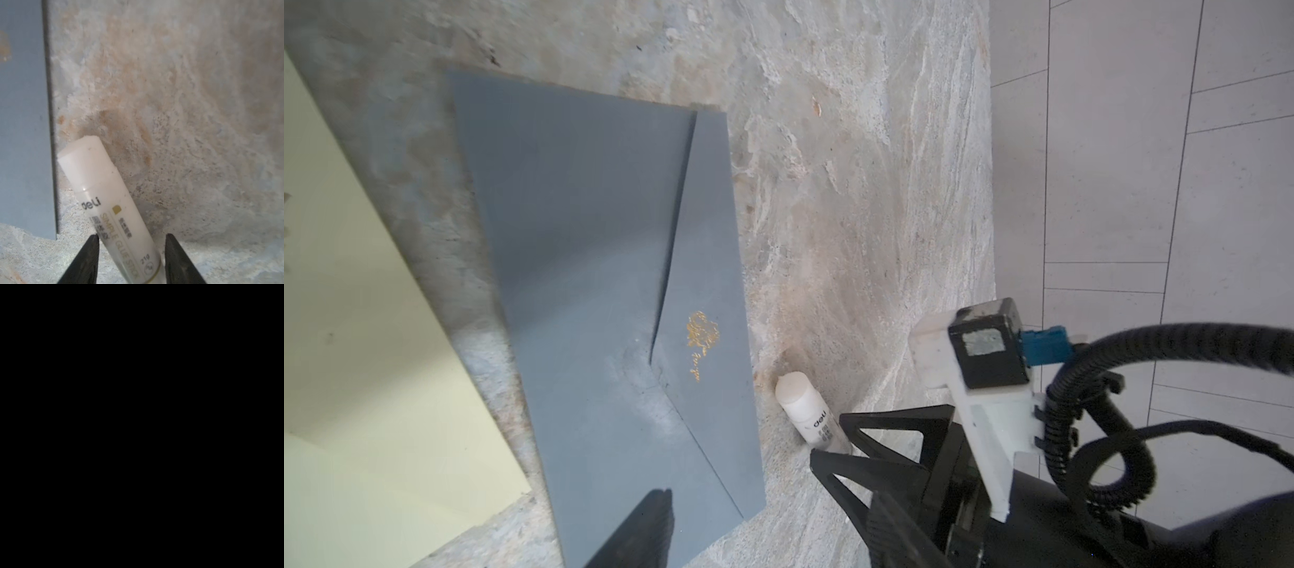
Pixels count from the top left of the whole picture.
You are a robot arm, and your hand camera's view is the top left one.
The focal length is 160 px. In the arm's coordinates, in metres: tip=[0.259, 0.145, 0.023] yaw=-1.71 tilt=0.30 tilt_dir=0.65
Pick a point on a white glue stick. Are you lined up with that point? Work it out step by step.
White glue stick: at (108, 204)
Spot straight below the gripper: (126, 244)
Error right in the picture ≈ -0.006 m
Error up in the picture ≈ 0.031 m
Picture right, in the arm's axes = (cos(yaw), sin(yaw)) = (cos(-1.71), sin(-1.71)) = (-0.139, -0.990)
Picture up, in the arm's axes = (-sin(yaw), cos(yaw)) = (0.990, -0.139)
Move = error right × picture right + error up × picture up = -0.006 × (-0.139, -0.990) + 0.031 × (0.990, -0.139) = (0.032, 0.002) m
Goal = tip + move = (0.259, 0.145) + (0.032, 0.002) = (0.291, 0.147) m
Length of the move = √(0.032² + 0.002²) = 0.032 m
Lined up (within 0.02 m)? 0.032 ≥ 0.02, so no
